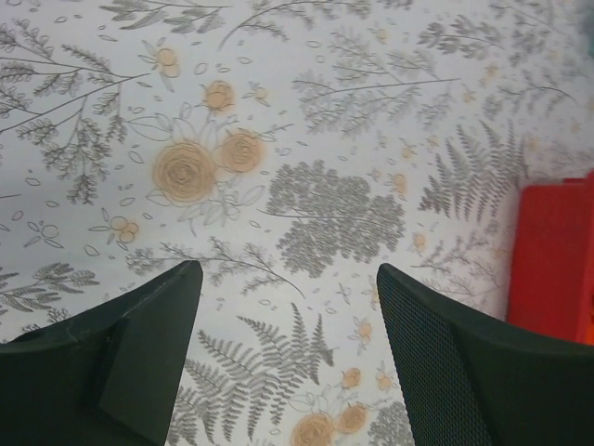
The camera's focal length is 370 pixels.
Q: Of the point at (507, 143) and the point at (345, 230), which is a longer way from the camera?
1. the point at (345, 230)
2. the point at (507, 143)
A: 2
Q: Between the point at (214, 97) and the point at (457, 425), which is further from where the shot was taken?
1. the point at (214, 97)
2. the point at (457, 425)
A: 1
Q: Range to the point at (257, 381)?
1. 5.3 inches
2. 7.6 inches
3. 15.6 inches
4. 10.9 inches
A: 4
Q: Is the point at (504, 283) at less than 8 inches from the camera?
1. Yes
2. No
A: 2
